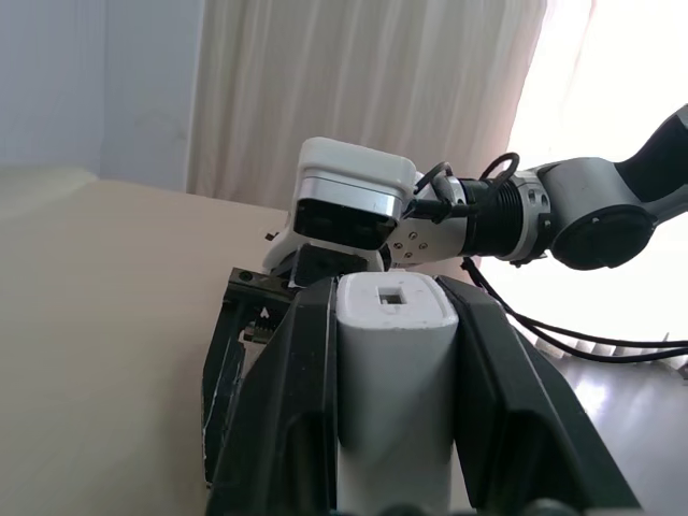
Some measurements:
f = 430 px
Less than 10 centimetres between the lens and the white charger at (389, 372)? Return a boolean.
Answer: True
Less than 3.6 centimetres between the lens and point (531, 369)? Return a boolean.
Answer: False
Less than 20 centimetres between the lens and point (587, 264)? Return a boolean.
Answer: False
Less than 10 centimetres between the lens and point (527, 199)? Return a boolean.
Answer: False
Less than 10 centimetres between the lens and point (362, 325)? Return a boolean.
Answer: True
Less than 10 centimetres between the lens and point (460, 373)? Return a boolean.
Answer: True
